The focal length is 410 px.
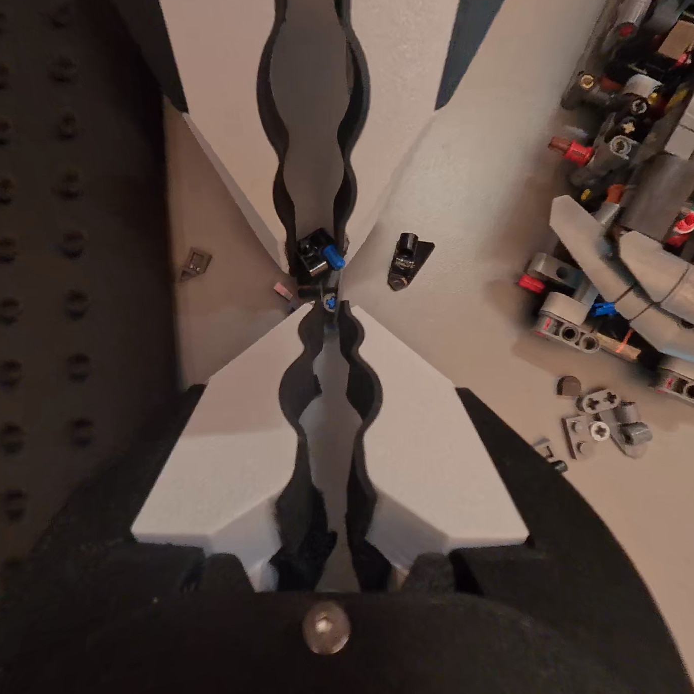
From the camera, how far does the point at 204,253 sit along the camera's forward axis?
0.159m

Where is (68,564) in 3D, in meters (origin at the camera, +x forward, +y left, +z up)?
(0.058, 0.041, -0.032)

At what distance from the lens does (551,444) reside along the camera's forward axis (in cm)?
16.1

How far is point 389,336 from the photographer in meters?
0.113

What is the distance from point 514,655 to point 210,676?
3.5 cm

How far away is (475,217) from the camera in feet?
0.560

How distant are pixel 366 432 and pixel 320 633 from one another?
37mm

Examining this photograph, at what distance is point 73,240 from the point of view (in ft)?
0.458

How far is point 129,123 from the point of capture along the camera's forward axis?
0.494ft

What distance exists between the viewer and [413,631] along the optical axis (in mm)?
49

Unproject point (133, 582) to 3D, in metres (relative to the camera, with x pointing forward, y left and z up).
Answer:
(0.056, 0.030, -0.033)

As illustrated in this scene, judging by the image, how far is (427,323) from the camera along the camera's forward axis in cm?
16.6

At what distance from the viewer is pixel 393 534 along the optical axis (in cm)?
7.0

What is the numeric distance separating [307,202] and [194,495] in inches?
5.15

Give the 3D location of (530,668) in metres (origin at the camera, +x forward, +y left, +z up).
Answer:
(0.047, -0.021, -0.037)

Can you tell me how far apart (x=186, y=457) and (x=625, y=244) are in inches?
5.41
